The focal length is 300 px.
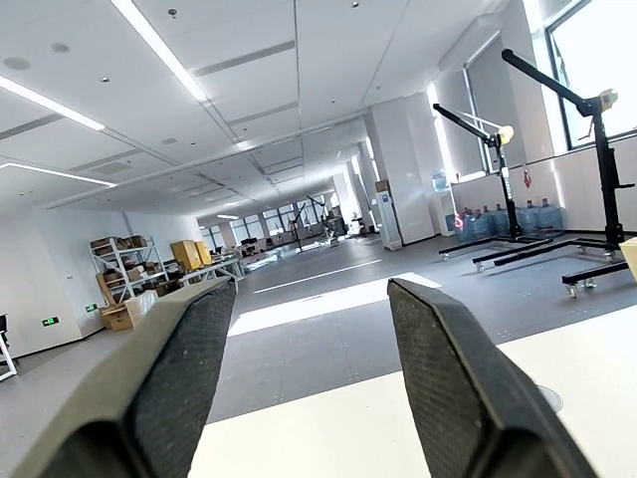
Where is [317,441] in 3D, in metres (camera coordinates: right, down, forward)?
(-0.002, 0.232, 0.390)

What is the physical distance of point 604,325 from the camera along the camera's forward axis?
45.3 centimetres

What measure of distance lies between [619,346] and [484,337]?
1.652 feet

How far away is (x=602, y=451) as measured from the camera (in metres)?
0.269

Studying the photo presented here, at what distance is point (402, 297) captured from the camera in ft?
0.290

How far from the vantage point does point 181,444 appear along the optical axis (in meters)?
0.066

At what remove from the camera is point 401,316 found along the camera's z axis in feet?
0.293

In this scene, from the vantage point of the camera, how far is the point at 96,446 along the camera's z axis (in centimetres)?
4.7

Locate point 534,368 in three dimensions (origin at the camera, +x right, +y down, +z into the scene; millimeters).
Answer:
(290, 144, 405)

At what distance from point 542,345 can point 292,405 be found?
39.1 centimetres

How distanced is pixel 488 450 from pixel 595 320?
589mm

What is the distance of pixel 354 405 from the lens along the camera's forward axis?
439mm

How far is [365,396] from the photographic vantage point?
45.4 cm

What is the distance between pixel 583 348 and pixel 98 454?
55.1 cm

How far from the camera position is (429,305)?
7.2 centimetres

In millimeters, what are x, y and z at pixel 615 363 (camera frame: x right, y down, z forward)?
(367, 127, 369)

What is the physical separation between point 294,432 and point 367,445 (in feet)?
0.365
